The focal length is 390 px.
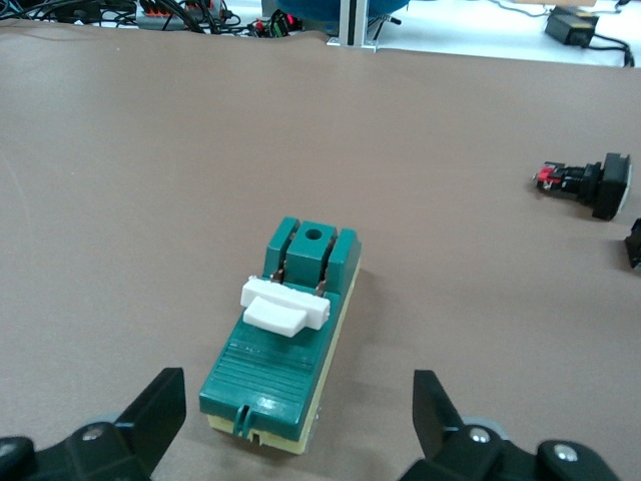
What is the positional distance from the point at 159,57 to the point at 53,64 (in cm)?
14.4

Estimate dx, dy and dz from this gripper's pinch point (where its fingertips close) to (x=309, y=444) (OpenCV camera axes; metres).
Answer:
(0.004, 0.024, 0.003)

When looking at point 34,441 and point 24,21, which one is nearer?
point 34,441

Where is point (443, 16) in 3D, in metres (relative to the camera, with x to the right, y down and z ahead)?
(0.270, -0.516, 0.870)

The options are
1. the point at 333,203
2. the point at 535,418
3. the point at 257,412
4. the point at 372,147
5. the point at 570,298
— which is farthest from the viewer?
the point at 372,147

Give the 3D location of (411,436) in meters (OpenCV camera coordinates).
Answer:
(0.039, 0.085, 0.171)

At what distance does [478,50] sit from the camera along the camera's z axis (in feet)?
2.192

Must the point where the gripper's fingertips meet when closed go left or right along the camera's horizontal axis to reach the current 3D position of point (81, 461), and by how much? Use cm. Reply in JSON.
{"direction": "left", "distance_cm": 4.8}

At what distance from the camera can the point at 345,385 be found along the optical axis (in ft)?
0.619

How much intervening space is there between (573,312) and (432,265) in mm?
85

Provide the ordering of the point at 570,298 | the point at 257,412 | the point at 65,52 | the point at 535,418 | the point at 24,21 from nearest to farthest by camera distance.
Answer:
the point at 257,412
the point at 535,418
the point at 570,298
the point at 65,52
the point at 24,21

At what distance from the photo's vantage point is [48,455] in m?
0.102

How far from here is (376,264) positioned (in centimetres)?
25.4

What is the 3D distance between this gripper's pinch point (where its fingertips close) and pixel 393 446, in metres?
0.048

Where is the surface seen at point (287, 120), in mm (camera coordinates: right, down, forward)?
(-38, -133, 417)

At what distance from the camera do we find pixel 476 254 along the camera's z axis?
0.864ft

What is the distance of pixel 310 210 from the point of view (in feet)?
0.971

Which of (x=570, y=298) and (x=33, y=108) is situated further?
(x=33, y=108)

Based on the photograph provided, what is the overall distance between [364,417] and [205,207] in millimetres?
194

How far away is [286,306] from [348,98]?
0.367m

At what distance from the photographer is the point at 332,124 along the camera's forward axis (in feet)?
1.355

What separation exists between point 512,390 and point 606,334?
0.074 metres

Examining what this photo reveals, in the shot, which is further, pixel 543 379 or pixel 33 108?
pixel 33 108

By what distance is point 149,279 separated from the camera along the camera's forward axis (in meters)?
0.240

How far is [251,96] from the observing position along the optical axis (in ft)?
1.532

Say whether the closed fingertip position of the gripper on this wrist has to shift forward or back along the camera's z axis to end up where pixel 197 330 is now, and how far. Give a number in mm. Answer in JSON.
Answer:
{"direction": "forward", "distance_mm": 48}

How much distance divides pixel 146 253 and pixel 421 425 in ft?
0.667
